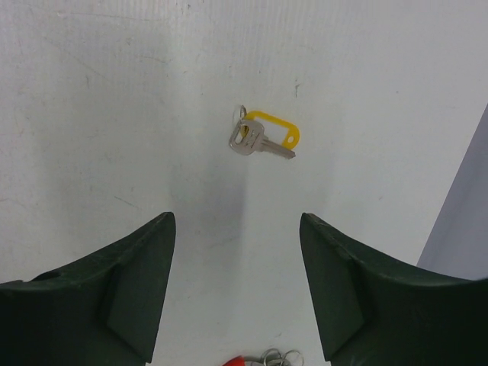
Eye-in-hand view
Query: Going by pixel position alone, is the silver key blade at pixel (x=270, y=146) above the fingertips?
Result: Yes.
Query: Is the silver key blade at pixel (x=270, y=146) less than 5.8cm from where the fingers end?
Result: No.
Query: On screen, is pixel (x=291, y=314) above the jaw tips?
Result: No.
